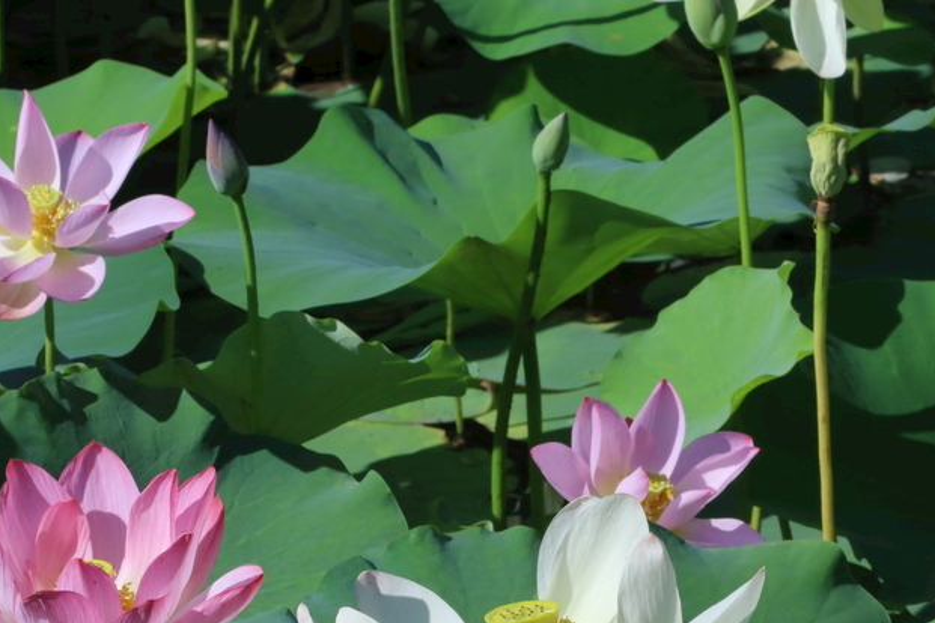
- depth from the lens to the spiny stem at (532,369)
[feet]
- Approximately 5.1 feet.
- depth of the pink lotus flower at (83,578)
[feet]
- Approximately 2.8 feet.
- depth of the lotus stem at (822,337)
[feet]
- Approximately 3.9 feet.
